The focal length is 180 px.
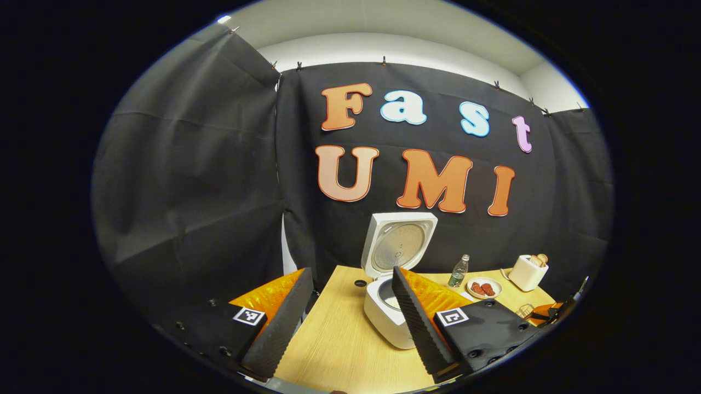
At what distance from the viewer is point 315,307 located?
505mm

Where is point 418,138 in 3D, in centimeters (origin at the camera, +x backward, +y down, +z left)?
(-76.6, -33.3, -33.4)

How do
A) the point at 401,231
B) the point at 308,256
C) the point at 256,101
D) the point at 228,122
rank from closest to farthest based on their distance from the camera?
the point at 401,231
the point at 228,122
the point at 256,101
the point at 308,256

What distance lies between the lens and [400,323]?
295 millimetres

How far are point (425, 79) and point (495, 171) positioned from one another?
0.696m

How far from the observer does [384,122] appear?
792mm

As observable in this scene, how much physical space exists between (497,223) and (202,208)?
1362 millimetres

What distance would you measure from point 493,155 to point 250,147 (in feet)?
4.088

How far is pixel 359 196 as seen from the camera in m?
0.874

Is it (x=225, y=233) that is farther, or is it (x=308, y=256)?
(x=308, y=256)

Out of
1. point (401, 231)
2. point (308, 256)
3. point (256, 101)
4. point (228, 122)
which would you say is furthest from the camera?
point (308, 256)

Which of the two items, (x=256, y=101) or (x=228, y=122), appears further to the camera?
(x=256, y=101)

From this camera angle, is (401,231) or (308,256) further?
(308,256)

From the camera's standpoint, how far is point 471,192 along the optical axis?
73.4 centimetres

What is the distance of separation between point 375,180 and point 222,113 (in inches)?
31.20

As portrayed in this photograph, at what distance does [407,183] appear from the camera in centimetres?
80.1

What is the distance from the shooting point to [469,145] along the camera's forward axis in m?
0.707

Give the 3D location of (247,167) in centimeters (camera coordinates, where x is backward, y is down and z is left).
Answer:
(-70.2, -16.3, 47.8)

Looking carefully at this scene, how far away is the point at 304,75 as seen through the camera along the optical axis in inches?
33.13

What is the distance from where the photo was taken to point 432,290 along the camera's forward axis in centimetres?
9.6

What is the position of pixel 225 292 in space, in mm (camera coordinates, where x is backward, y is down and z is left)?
(-486, 445, 519)

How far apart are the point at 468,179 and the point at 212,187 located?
3.698 ft

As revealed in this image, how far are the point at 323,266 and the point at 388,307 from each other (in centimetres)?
73.9
